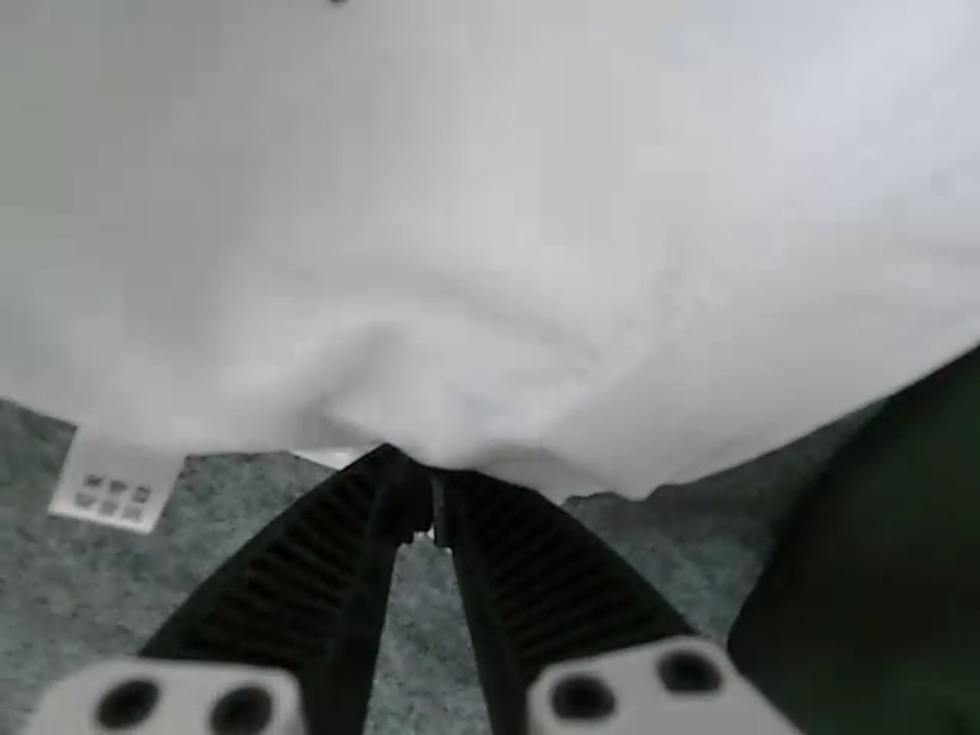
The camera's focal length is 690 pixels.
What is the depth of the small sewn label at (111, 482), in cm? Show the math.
Actual size ≈ 2.1 cm
Edges: (61, 469), (168, 497)
Apparent size = √((168 − 61)² + (497 − 469)²) = 111 px
Depth = focal length × actual size / apparent size = 690 × 2.1 / 111 = 13.1 cm
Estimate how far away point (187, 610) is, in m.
0.088
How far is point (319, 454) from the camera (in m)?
0.126
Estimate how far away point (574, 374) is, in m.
0.122
